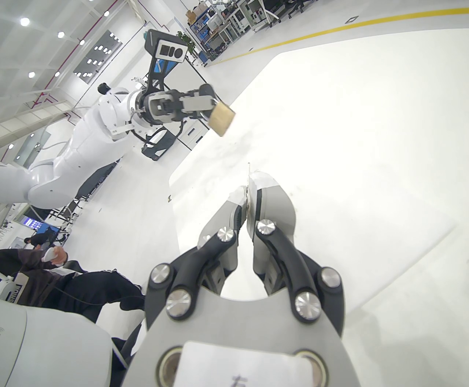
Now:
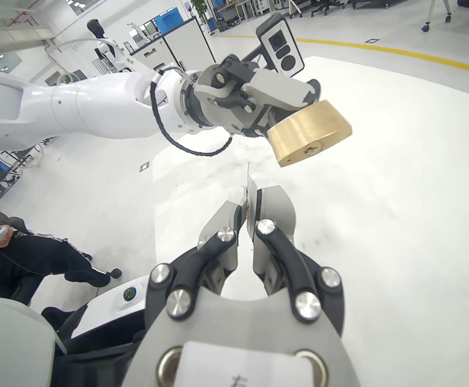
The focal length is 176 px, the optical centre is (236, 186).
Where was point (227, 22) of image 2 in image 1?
[216, 50]
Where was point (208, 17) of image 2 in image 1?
[198, 51]
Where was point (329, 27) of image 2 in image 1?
[308, 21]
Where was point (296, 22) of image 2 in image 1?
[277, 28]
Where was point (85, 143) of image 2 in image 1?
[119, 190]
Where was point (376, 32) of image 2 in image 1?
[355, 9]
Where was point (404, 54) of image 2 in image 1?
[386, 20]
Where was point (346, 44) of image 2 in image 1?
[328, 31]
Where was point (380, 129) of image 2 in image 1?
[333, 91]
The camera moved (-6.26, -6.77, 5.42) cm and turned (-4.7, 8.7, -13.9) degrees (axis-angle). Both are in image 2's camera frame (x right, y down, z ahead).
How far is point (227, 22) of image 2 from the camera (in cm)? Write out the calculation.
Match in image 1: (216, 50)
Lens distortion: too large to triangulate
Depth by eye ≈ 490.6 cm
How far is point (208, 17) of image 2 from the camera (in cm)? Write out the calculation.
Match in image 1: (198, 51)
Lens distortion: too large to triangulate
Depth by eye ≈ 473.9 cm
